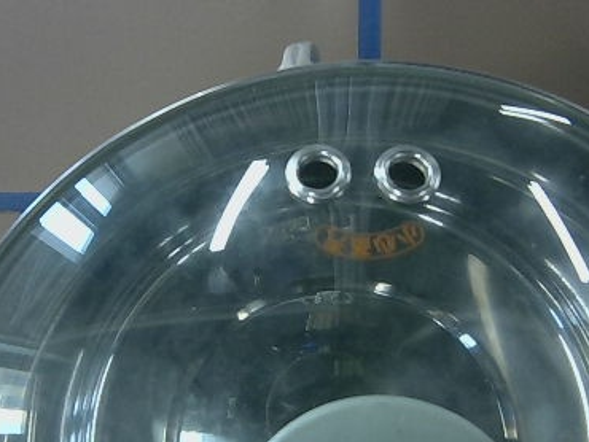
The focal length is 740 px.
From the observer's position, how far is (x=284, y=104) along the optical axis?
199 millimetres

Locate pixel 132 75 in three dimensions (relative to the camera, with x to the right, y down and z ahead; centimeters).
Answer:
(-7.3, -6.6, 33.6)

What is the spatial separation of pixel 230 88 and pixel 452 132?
6.1cm

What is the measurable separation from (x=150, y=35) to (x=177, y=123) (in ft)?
0.517

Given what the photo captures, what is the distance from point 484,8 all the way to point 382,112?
0.165 metres

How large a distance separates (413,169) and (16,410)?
0.128m

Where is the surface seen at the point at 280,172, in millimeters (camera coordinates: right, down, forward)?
(-4, -14, 207)

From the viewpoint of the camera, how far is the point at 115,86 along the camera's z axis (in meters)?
0.336

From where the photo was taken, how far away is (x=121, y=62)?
33.7 centimetres

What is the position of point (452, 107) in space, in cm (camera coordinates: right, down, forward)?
(4.2, -3.0, 19.8)

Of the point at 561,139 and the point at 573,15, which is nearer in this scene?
the point at 561,139

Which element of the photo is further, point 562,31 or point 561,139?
point 562,31

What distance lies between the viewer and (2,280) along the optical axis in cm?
19.2

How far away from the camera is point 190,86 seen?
336 mm

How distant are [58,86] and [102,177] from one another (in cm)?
16.0

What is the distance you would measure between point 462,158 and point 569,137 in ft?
0.090

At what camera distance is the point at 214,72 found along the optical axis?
0.336 metres

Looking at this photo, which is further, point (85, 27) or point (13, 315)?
point (85, 27)

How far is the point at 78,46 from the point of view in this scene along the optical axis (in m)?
0.338

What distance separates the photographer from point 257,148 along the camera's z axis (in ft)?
0.667

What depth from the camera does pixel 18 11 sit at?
0.339 meters
